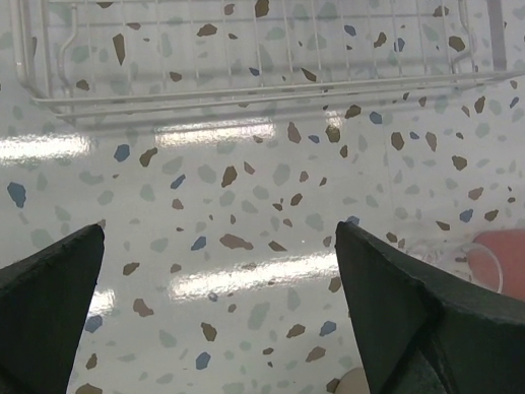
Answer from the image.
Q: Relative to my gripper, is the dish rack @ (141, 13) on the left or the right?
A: left
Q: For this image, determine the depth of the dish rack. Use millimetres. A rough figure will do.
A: 348
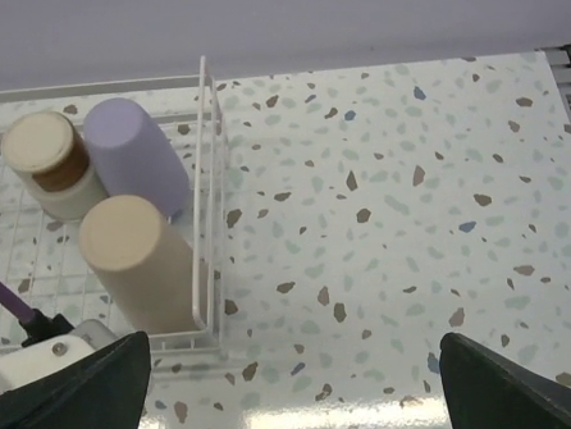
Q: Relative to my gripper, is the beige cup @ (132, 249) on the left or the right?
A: left
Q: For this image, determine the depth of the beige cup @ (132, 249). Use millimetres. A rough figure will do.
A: 345
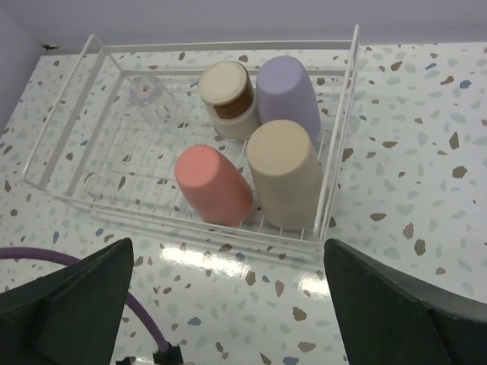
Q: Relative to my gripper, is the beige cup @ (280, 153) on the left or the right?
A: right
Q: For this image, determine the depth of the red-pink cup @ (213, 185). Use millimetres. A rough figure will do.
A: 351
